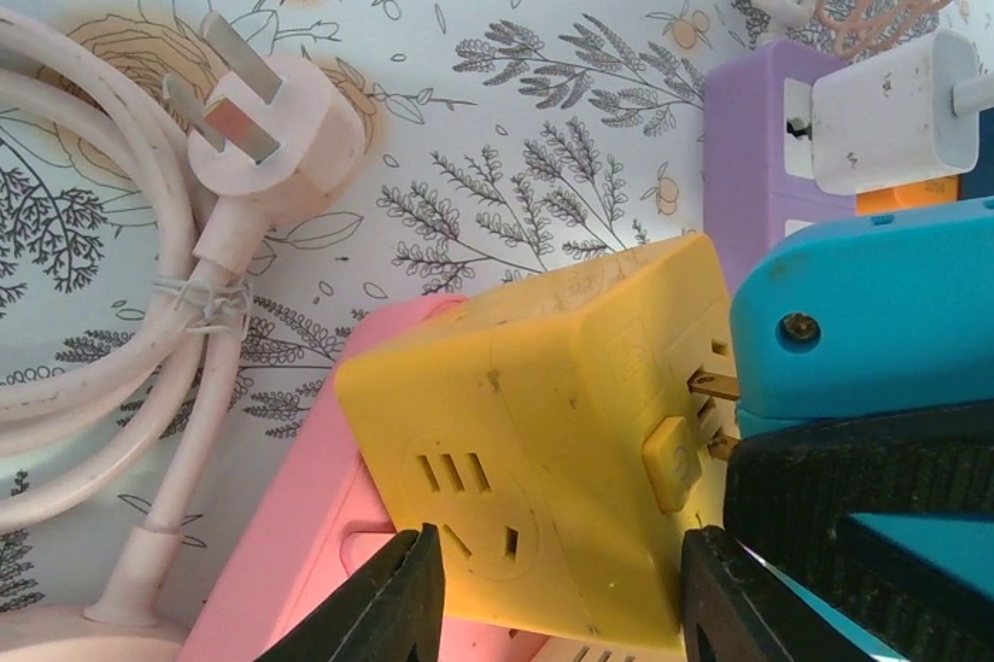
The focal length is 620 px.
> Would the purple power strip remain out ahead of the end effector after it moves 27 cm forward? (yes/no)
no
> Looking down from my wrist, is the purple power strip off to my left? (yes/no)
no
